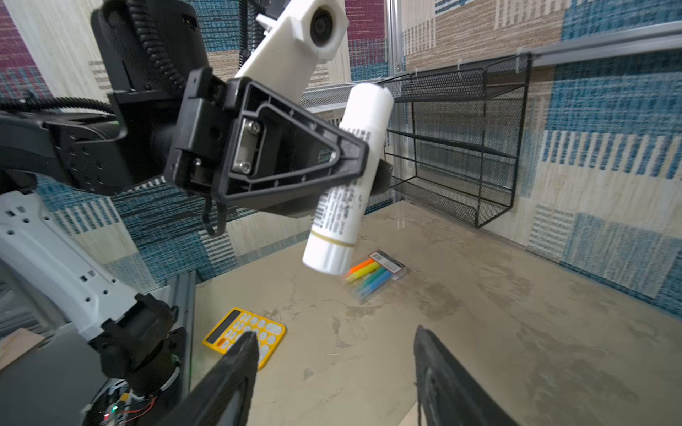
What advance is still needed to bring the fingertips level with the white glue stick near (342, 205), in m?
0.043 metres
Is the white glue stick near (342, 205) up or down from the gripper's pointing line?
up
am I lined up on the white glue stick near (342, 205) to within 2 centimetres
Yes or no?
no
